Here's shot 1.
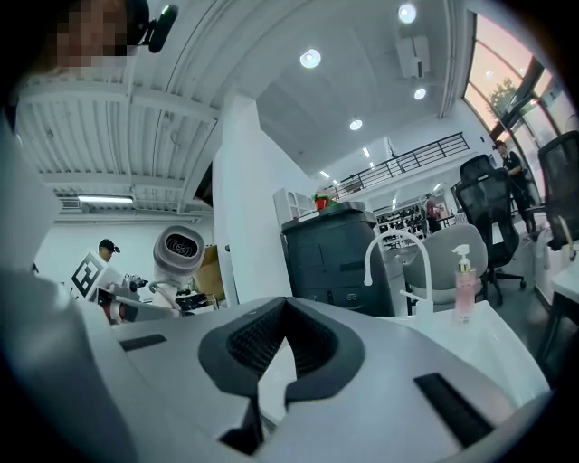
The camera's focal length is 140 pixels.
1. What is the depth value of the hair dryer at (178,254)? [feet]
0.5
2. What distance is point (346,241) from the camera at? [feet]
2.2
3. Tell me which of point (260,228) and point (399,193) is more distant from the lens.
point (399,193)
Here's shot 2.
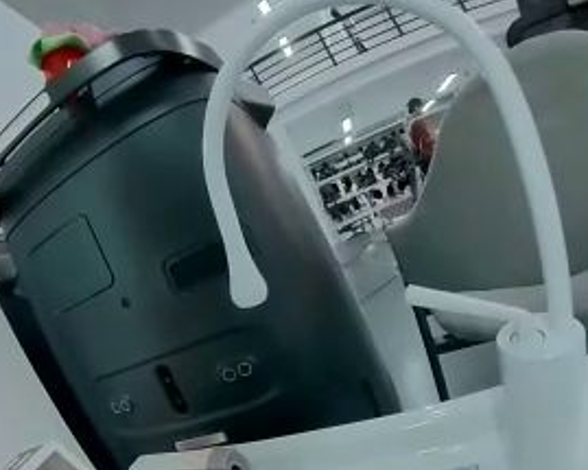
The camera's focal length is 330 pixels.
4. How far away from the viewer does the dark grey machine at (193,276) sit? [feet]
1.4
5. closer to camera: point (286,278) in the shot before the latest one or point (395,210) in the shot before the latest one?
point (286,278) in the shot before the latest one
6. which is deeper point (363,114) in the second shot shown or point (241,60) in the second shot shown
point (363,114) in the second shot shown
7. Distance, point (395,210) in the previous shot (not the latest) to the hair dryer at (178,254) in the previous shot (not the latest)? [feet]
22.2
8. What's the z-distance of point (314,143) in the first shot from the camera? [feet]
16.0
